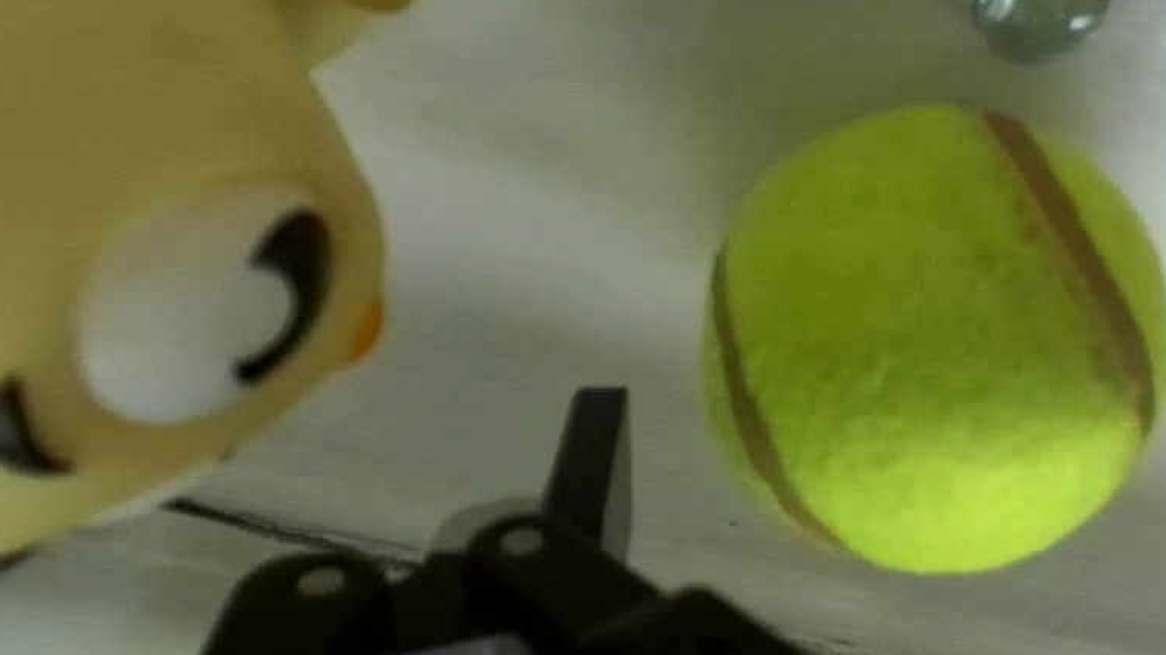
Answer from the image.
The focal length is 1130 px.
i need the depth for the tennis ball near 939,331
around 12.7 cm

need width of the tennis ball near 939,331
around 5.6 cm

